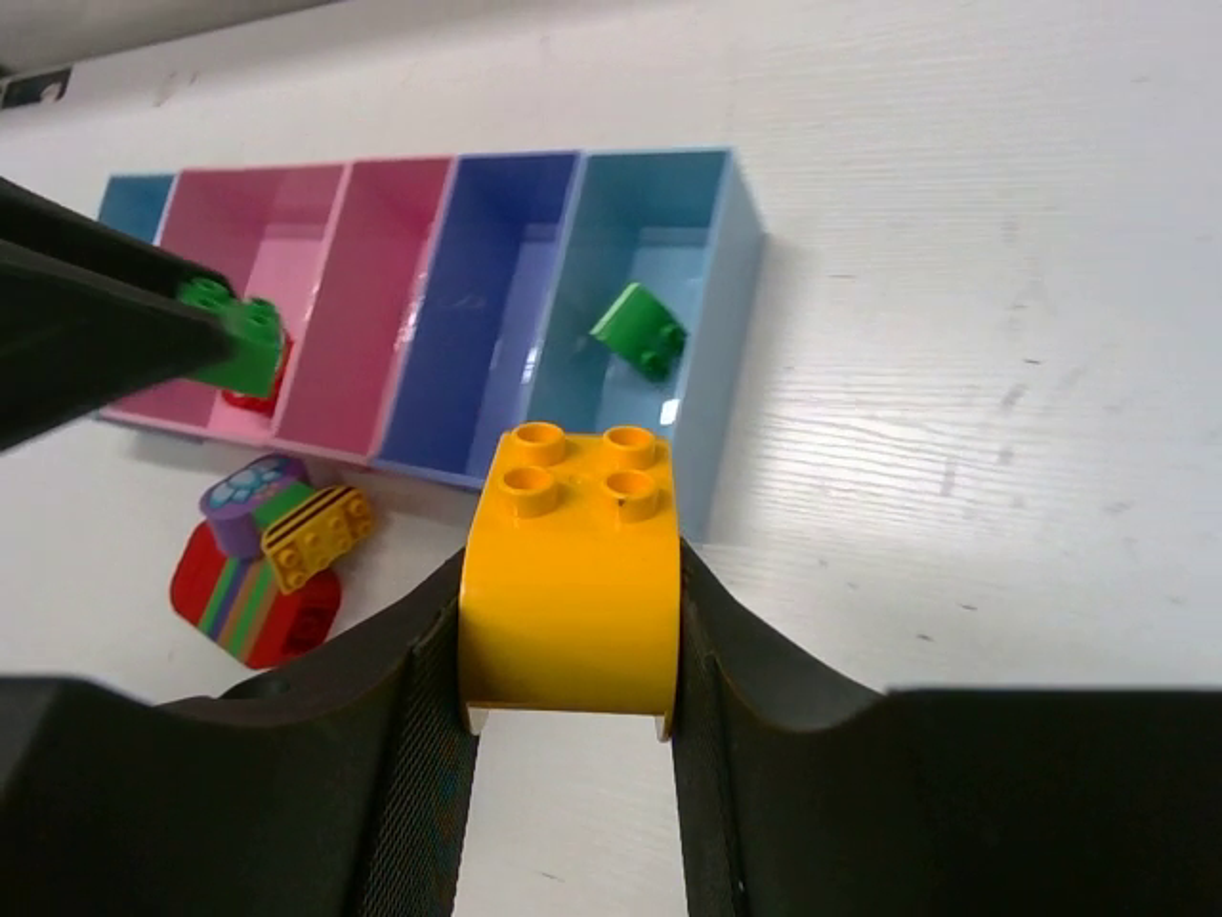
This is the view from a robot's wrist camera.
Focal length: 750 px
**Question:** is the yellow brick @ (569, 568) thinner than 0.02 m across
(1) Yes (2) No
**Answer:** 2

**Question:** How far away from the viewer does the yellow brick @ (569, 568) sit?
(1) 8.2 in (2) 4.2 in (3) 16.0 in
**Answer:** 2

